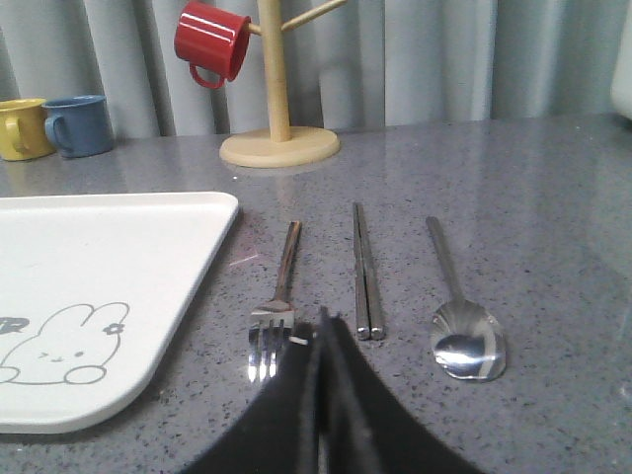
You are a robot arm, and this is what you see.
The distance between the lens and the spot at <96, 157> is 626 millimetres.
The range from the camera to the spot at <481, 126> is 657 millimetres.
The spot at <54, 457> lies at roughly 205 millimetres from the camera.
